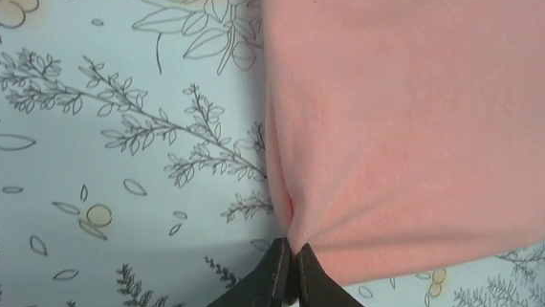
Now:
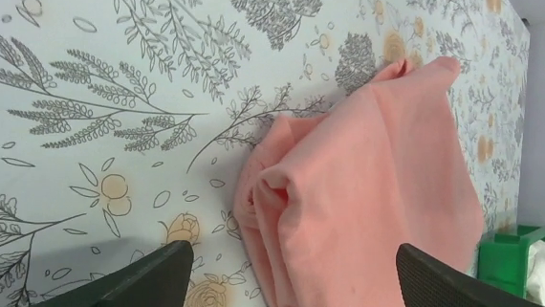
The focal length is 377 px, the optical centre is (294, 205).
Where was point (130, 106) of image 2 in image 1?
out of view
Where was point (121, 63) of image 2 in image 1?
out of view
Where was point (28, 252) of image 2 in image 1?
out of view
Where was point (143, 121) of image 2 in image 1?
out of view
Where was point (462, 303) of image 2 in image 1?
on the gripper
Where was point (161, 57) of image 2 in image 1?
out of view
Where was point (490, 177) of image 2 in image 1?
out of view
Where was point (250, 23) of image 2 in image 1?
out of view
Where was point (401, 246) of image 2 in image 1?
on the gripper
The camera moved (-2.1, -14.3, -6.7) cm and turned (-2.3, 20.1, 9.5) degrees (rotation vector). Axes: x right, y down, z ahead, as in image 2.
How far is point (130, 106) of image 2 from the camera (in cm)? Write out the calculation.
Match in image 1: out of view, so can't triangulate
Depth by eye ≈ 15.3 cm
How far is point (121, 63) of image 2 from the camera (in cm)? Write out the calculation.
Match in image 1: out of view, so can't triangulate
Depth by eye ≈ 15.0 cm
